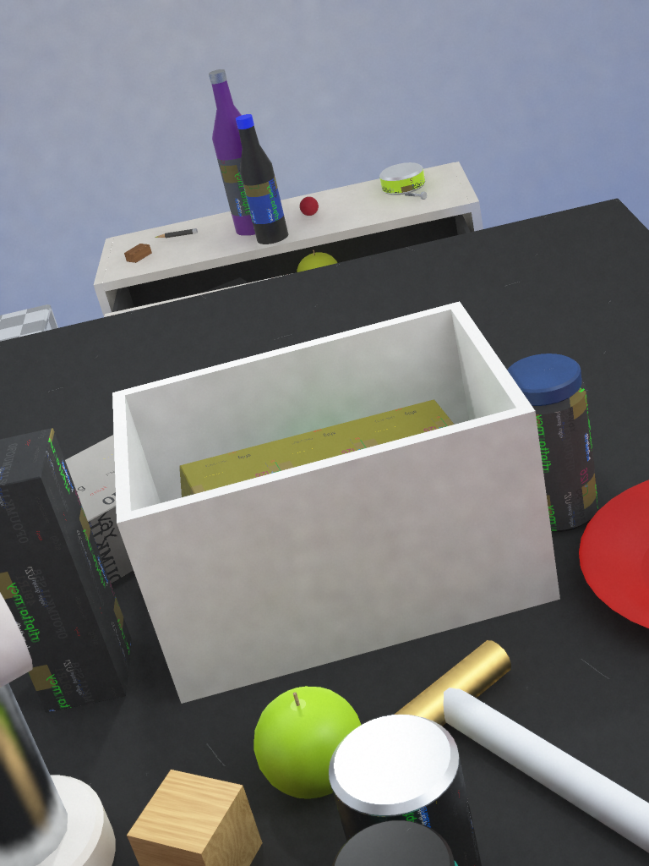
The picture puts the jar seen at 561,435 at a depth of 94.1 centimetres.
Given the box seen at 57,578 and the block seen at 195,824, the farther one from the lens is the box.
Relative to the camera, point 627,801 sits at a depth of 71.9 centimetres.
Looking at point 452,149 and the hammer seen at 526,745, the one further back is point 452,149.
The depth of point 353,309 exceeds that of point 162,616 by 57.6 centimetres.
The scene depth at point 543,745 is 76.9 centimetres.
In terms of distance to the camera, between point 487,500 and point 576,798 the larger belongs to point 487,500.
